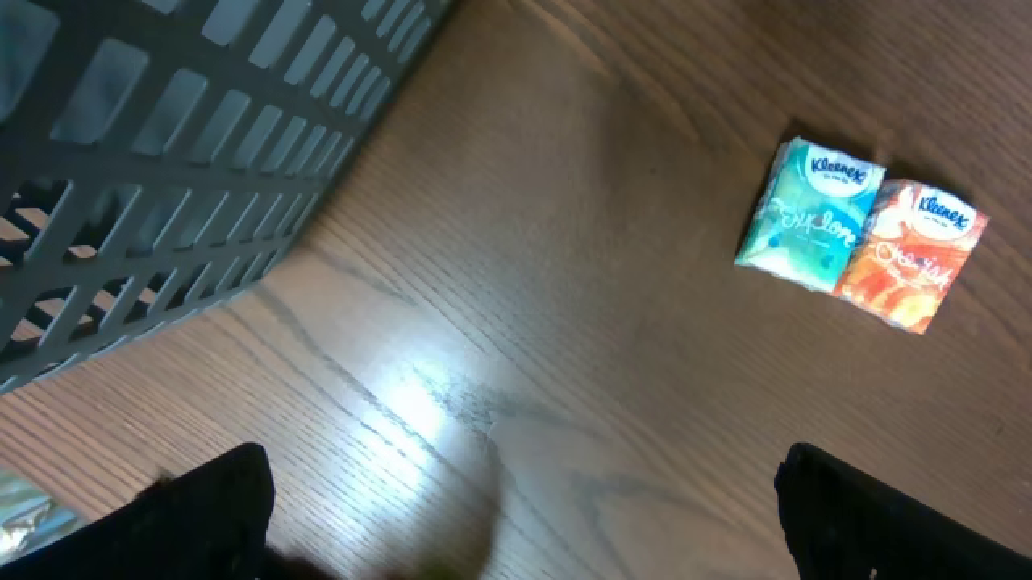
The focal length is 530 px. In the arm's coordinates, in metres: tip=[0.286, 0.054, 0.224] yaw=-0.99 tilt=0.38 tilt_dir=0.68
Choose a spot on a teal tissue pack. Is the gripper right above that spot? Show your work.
Teal tissue pack: pixel (803, 236)
Going straight down, the gripper lands at: (533, 315)
Error right in the picture: about 0.148 m
Error up in the picture: about 0.050 m
Picture right, in the arm's axes = (cos(yaw), sin(yaw)) = (cos(-0.99), sin(-0.99)) = (0.549, -0.836)
Picture up, in the arm's axes = (-sin(yaw), cos(yaw)) = (0.836, 0.549)
Move = error right * picture right + error up * picture up = 0.148 * (0.549, -0.836) + 0.050 * (0.836, 0.549) = (0.123, -0.096) m
Target = tip + move = (0.286, 0.054) + (0.123, -0.096) = (0.409, -0.042) m
Distance to move = sqrt(0.123^2 + (-0.096)^2) = 0.156 m
Lined up (within 0.02 m)? 0.156 >= 0.02, so no
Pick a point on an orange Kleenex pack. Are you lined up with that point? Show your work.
Orange Kleenex pack: pixel (926, 226)
Going straight down, the gripper lands at: (533, 315)
Error right in the picture: about 0.211 m
Error up in the picture: about 0.056 m
Picture right, in the arm's axes = (cos(yaw), sin(yaw)) = (cos(-0.99), sin(-0.99)) = (0.549, -0.836)
Picture up, in the arm's axes = (-sin(yaw), cos(yaw)) = (0.836, 0.549)
Move = error right * picture right + error up * picture up = 0.211 * (0.549, -0.836) + 0.056 * (0.836, 0.549) = (0.163, -0.146) m
Target = tip + move = (0.286, 0.054) + (0.163, -0.146) = (0.449, -0.092) m
Distance to move = sqrt(0.163^2 + (-0.146)^2) = 0.219 m
Lined up (within 0.02 m)? 0.219 >= 0.02, so no
